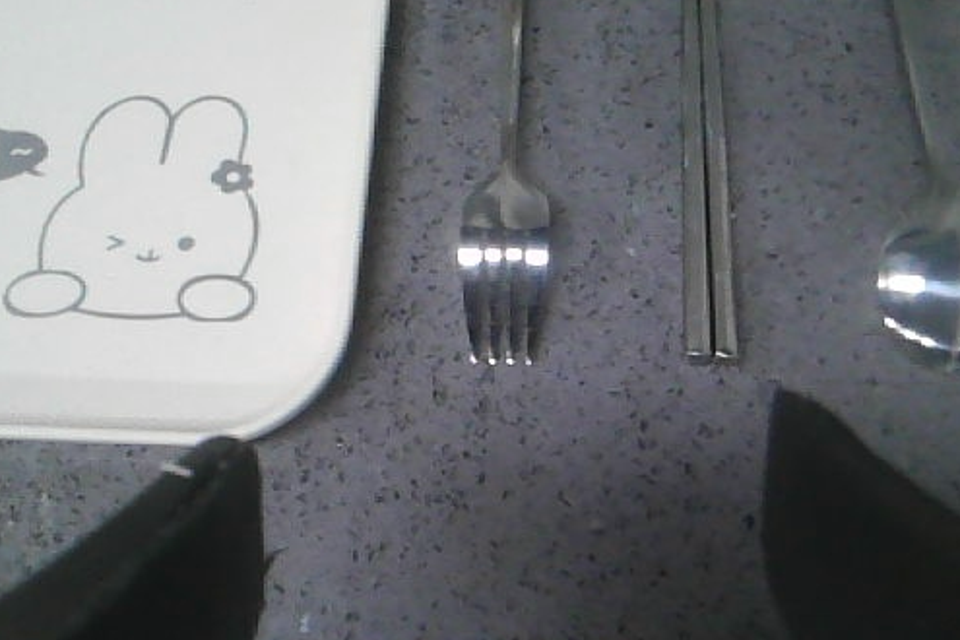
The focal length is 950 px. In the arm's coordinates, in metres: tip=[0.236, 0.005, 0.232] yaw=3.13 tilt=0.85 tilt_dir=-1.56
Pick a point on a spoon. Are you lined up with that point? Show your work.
Spoon: at (947, 272)
Spot straight below the gripper: (539, 619)
Error right in the picture ≈ 0.113 m
Error up in the picture ≈ 0.085 m
Picture right, in the arm's axes = (cos(yaw), sin(yaw)) = (cos(3.13), sin(3.13)) = (-1.000, 0.012)
Picture up, in the arm's axes = (-sin(yaw), cos(yaw)) = (-0.012, -1.000)
Move = error right × picture right + error up × picture up = 0.113 × (-1.000, 0.012) + 0.085 × (-0.012, -1.000) = (-0.114, -0.084) m
Target = tip + move = (0.236, 0.005) + (-0.114, -0.084) = (0.122, -0.079) m
Length of the move = √((-0.114)² + (-0.084)²) = 0.142 m
Lined up (within 0.02 m)? 0.142 ≥ 0.02, so no
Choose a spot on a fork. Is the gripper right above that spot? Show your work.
Fork: at (503, 237)
Spot straight below the gripper: (539, 619)
Error right in the picture ≈ -0.006 m
Error up in the picture ≈ 0.097 m
Picture right, in the arm's axes = (cos(yaw), sin(yaw)) = (cos(3.13), sin(3.13)) = (-1.000, 0.012)
Picture up, in the arm's axes = (-sin(yaw), cos(yaw)) = (-0.012, -1.000)
Move = error right × picture right + error up × picture up = -0.006 × (-1.000, 0.012) + 0.097 × (-0.012, -1.000) = (0.005, -0.097) m
Target = tip + move = (0.236, 0.005) + (0.005, -0.097) = (0.241, -0.092) m
Length of the move = √(0.005² + (-0.097)²) = 0.097 m
Lined up (within 0.02 m)? 0.097 ≥ 0.02, so no
